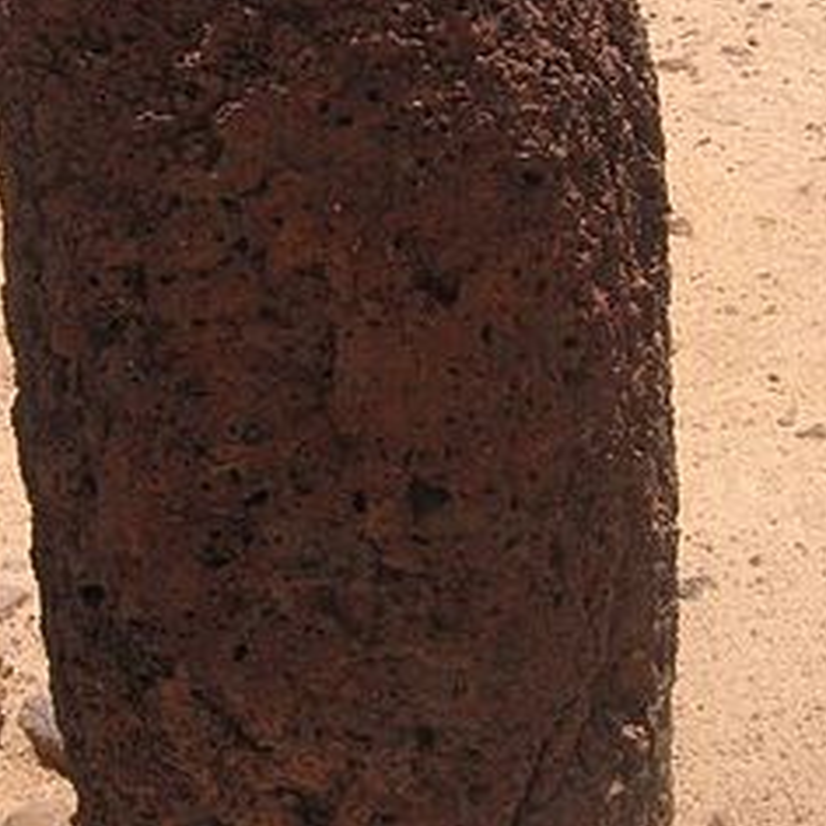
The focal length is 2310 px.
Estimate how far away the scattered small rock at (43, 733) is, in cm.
348.4
